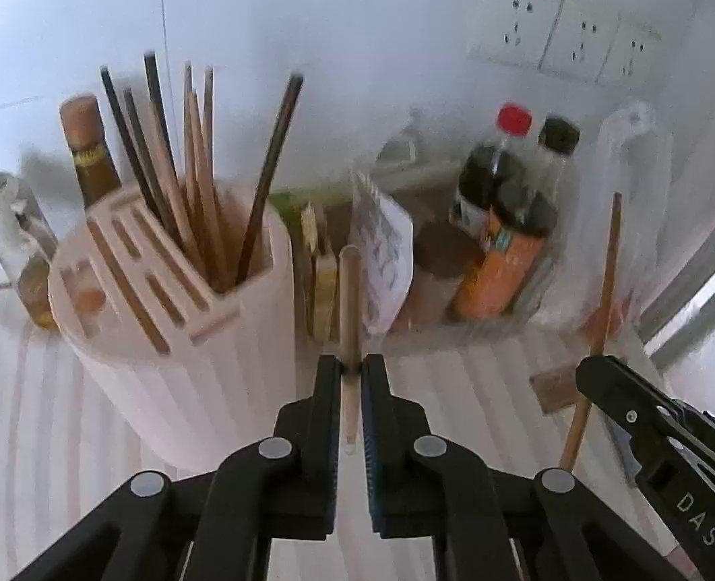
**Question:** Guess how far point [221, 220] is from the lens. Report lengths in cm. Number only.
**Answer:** 23.8

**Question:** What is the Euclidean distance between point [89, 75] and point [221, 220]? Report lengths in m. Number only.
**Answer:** 0.189

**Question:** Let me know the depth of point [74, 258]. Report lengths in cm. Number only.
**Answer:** 19.7

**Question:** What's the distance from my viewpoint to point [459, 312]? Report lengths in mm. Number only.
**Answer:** 407

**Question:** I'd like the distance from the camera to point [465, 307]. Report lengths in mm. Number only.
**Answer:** 400

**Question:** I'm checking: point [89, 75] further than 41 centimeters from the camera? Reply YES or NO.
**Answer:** NO.

